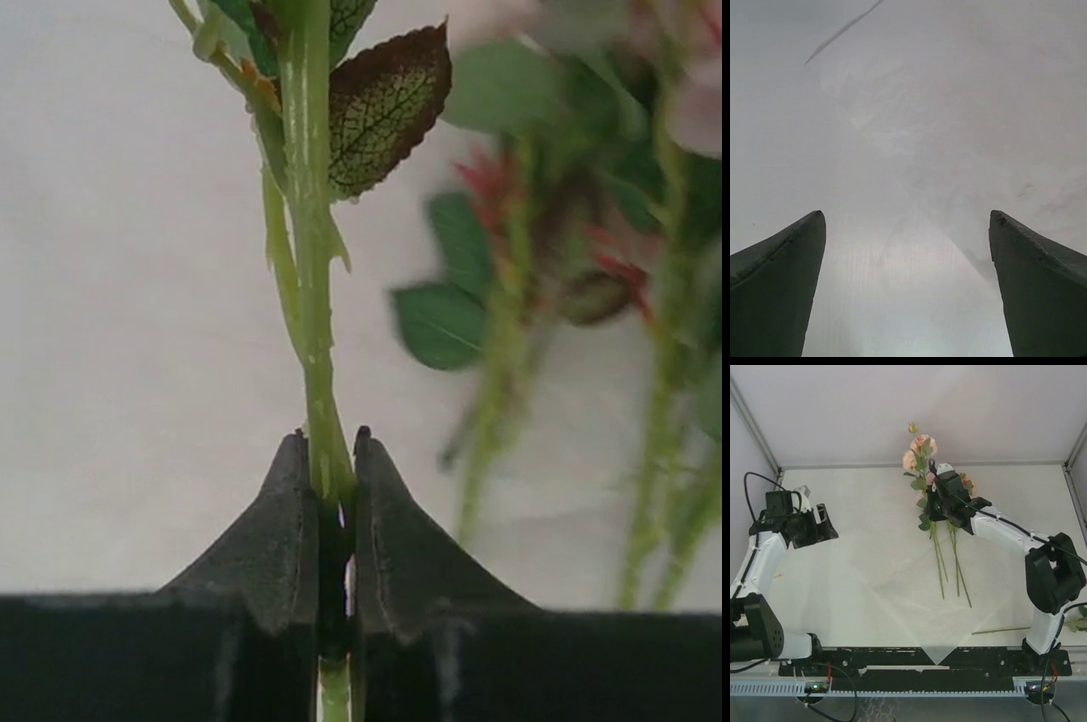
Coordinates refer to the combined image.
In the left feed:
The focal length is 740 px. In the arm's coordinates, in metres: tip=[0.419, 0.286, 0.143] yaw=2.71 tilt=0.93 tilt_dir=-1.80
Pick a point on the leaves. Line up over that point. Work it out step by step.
Leaves: at (385, 99)
Going straight down, the gripper lands at: (435, 414)
Gap right in the picture ≈ 0.017 m (as if seen from straight overhead; perspective puts the point's pixel left of the landing spot)
Gap up in the picture ≈ 0.057 m
Picture right, in the arm's axes = (cos(yaw), sin(yaw)) = (cos(2.71), sin(2.71)) = (-0.908, 0.418)
Picture up, in the arm's axes = (-sin(yaw), cos(yaw)) = (-0.418, -0.908)
Move = gap right · picture right + gap up · picture up = 0.017 · (-0.908, 0.418) + 0.057 · (-0.418, -0.908) = (-0.039, -0.045) m
Goal = tip + move = (0.419, 0.286) + (-0.039, -0.045) = (0.380, 0.241) m
Distance to move = √((-0.039)² + (-0.045)²) = 0.060 m
Lined up before moving (within 0.02 m)? 0.060 ≥ 0.02, so no
